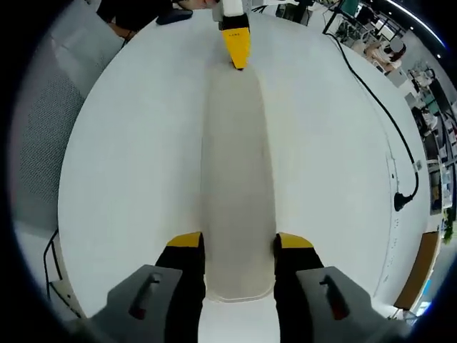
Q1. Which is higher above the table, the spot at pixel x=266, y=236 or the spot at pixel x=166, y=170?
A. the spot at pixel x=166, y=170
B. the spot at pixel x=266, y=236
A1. B

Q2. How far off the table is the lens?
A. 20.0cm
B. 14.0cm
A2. B

